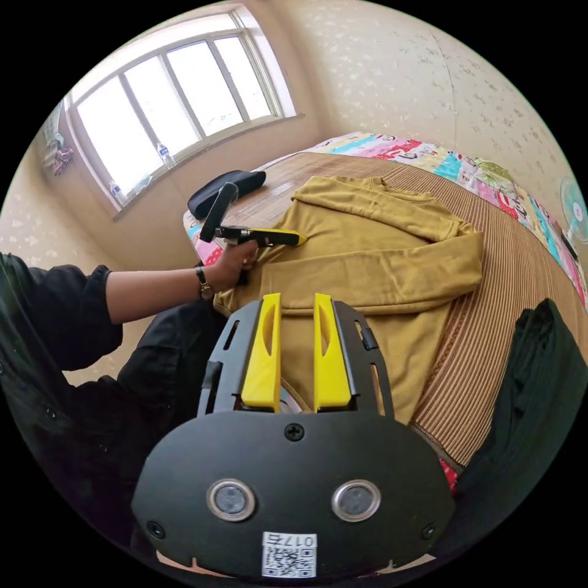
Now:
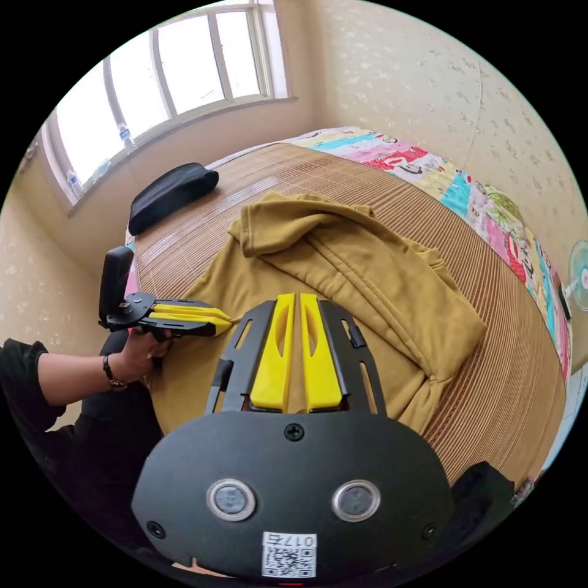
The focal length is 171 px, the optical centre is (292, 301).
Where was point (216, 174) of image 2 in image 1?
[263, 173]
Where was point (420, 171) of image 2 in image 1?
[416, 156]
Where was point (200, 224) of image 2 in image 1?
[262, 203]
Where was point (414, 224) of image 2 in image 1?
[413, 185]
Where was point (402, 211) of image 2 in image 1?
[403, 179]
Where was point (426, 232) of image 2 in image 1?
[423, 188]
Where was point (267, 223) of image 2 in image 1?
[317, 190]
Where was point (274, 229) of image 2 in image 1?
[323, 191]
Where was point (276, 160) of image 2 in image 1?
[304, 163]
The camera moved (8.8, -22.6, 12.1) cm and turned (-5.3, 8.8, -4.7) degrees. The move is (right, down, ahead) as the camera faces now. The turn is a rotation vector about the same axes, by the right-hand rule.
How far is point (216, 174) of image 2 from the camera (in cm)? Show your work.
In image 1: (263, 173)
Lens distortion: too large to triangulate
Depth by eye ≈ 45.9 cm
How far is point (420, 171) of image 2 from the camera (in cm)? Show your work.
In image 1: (416, 156)
Lens distortion: too large to triangulate
Depth by eye ≈ 51.7 cm
